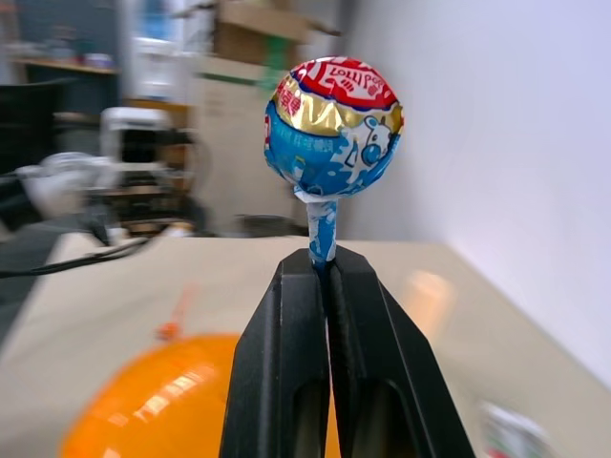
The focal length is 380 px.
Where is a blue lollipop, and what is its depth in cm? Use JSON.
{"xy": [332, 130], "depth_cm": 7.6}
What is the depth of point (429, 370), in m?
0.06
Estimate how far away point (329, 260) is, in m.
0.09
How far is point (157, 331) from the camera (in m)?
0.48
